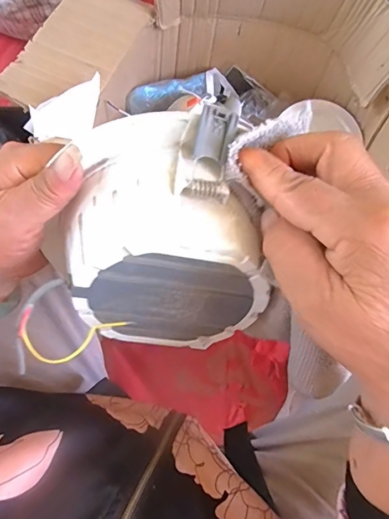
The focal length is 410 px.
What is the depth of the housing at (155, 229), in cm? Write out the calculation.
Opposite edges: (158, 112), (160, 345)
Actual span: about 13.3 cm
Span in the image = sqrt((160 - 158)^2 + (345 - 112)^2) = 233 px
Distance from the camera = focal length * actual span / span in the image = 410 * 13.3 / 233 = 23.4 cm
